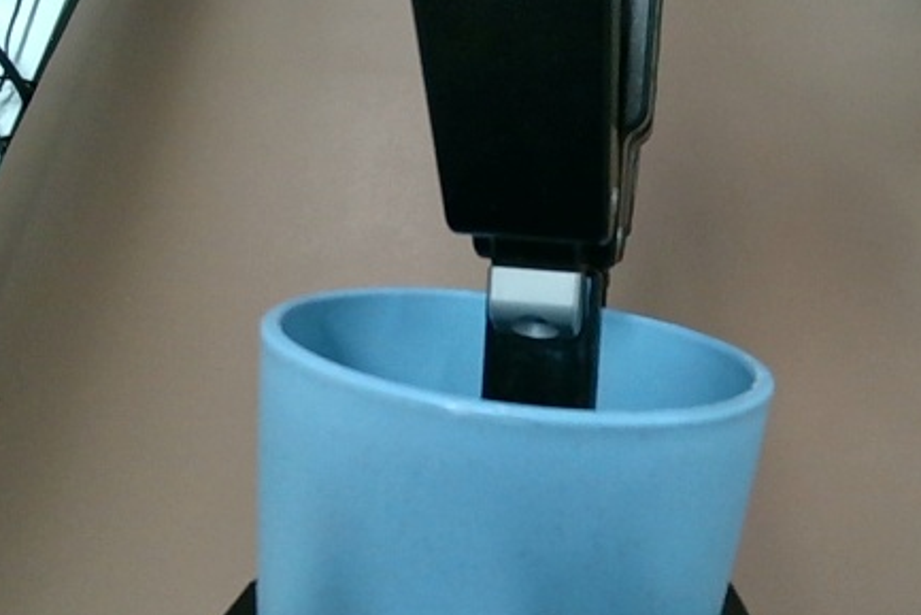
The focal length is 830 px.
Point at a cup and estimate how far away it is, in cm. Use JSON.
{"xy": [492, 577], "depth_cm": 10.0}
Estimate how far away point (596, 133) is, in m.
0.154
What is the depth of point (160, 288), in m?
0.599
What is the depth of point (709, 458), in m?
0.106
